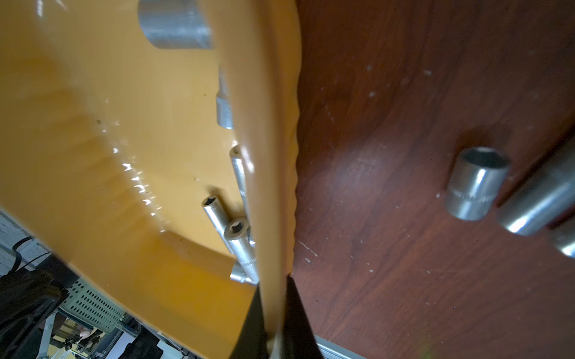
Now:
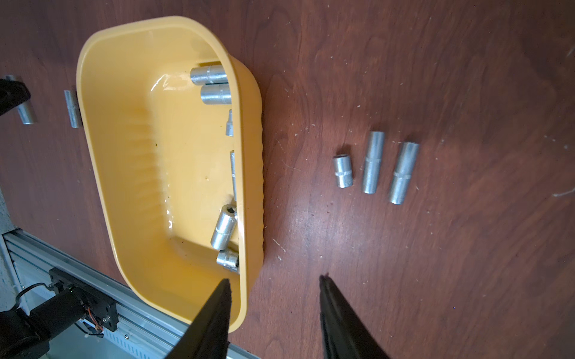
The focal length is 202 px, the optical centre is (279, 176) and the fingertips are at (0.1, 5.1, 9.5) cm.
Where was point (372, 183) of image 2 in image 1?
[543, 220]
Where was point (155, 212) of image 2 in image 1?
[134, 214]
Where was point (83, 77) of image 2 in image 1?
out of view
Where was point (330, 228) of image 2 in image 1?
[397, 247]
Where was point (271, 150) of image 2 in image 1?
[307, 122]
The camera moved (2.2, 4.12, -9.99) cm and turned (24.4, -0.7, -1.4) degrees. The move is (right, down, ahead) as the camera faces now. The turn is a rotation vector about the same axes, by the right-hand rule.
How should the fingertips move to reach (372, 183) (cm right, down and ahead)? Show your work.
In image 1: (543, 220)
Lens distortion: small
Without the rotation = (543, 220) rotated by (-24.4, 0.7, 1.4) degrees = (610, 338)
Shift in x = 610 − 372 = 238 px
Pixels from centre = 610 − 279 = 331 px
Depth = (focal length × move right − pixels from centre × move ahead) ÷ shift = (202 × 2.2 − 331 × (-9.99)) ÷ 238 = (444.4 − (-3306.69)) ÷ 238 = 3751.09 ÷ 238 = 15.8 cm
Right of the camera = (x − centre x) × depth ÷ focal length = (372 − 279) × 15.8 ÷ 202 = 7.3 cm
Down from the camera = (y − centre y) × depth ÷ focal length = (183 − 176) × 15.8 ÷ 202 = 0.5 cm
From the fingertips = (right, down, depth) − fingertips = (7.3, 0.5, 15.8) − (0.1, 5.1, 9.5) = (7.2, -4.6, 6.3) cm
Is that point where the fingertips would close? no
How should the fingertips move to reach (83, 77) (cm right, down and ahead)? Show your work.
In image 1: out of view, so can't triangulate
Estimated depth ≈ 17.2 cm
Right of the camera ≈ -16.8 cm
Down from the camera ≈ -7.9 cm
From the fingertips = (right, down, depth) − fingertips = (-16.8, -7.9, 17.2) − (0.1, 5.1, 9.5) = (-16.9, -13.0, 7.7) cm
Is that point where the fingertips would close? no
